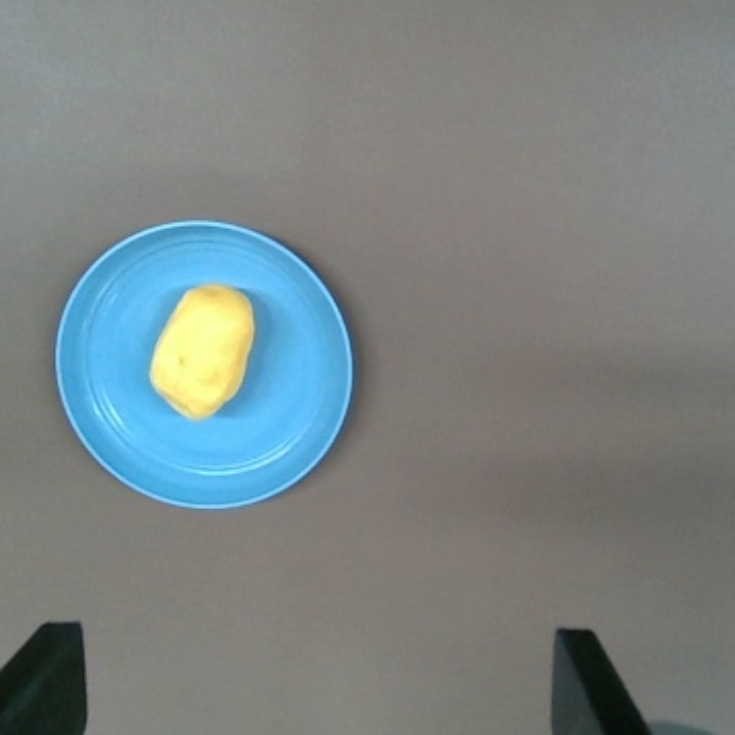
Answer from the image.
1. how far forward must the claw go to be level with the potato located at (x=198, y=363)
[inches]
13.6
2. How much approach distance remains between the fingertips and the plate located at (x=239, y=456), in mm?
395
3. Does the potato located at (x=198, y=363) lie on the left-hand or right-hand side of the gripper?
left
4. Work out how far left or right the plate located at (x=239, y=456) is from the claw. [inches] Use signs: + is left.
3.3
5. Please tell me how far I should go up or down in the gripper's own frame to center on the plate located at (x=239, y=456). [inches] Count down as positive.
2.2
